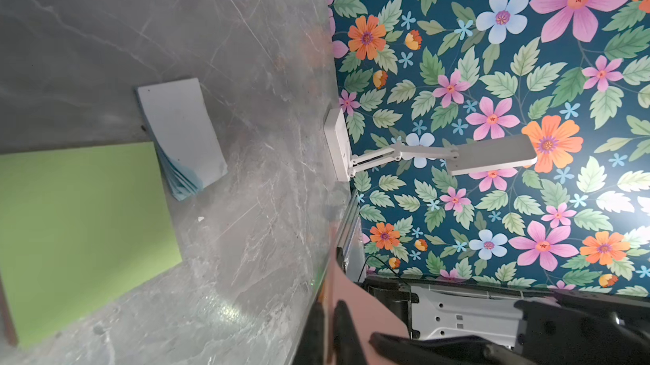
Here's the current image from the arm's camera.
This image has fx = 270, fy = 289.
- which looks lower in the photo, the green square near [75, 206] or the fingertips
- The fingertips are lower in the photo.
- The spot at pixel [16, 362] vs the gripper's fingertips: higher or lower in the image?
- In the image, the spot at pixel [16, 362] appears lower than the gripper's fingertips.
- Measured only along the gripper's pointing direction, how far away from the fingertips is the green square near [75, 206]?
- Estimated 47 mm.
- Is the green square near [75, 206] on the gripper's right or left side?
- That's left.
